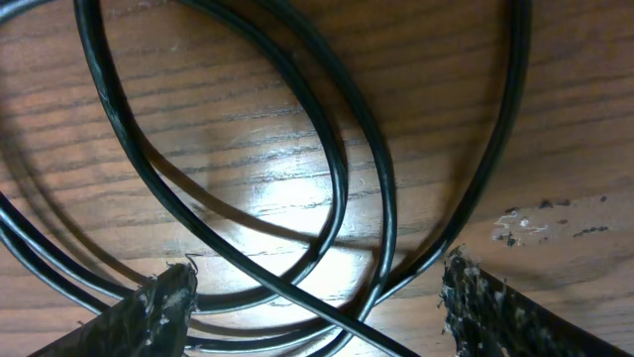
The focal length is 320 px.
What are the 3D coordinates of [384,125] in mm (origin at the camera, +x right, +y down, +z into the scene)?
(21, -15, 96)

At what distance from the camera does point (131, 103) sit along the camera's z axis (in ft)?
0.313

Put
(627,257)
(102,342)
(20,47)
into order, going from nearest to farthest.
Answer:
(102,342), (20,47), (627,257)

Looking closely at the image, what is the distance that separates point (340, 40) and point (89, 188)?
3.75 inches

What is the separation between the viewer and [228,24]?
0.278 feet

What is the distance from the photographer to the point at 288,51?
88mm

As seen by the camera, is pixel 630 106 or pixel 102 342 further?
pixel 630 106

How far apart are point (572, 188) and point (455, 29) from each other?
0.218 feet

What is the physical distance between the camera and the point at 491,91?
0.299 feet

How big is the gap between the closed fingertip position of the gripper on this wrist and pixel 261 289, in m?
0.037

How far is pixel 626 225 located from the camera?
0.359 feet

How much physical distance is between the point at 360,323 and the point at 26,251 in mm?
123

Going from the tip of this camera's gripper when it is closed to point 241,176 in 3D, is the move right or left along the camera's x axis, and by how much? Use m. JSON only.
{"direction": "left", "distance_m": 0.024}

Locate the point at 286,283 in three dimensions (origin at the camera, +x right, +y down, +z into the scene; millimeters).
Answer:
(-10, 37, 113)

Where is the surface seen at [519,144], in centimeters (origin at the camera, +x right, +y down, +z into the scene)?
(6.3, -1.0, 9.8)

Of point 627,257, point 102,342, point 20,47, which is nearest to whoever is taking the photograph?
point 102,342

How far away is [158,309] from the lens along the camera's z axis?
7.3cm

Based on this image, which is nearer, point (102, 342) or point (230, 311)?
point (102, 342)

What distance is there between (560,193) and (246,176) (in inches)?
4.07

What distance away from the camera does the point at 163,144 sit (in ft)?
0.331

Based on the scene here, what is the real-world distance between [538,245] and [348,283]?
7.0 centimetres

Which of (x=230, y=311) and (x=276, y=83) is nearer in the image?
(x=276, y=83)

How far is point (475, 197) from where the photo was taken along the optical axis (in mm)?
103

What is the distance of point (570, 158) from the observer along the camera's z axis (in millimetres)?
100

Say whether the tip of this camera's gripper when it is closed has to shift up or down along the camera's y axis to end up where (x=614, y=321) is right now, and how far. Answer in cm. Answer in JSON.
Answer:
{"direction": "down", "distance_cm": 2.3}

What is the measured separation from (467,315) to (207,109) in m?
0.088

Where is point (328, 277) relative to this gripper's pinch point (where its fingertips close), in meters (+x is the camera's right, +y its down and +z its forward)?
(0.006, 0.003, 0.027)
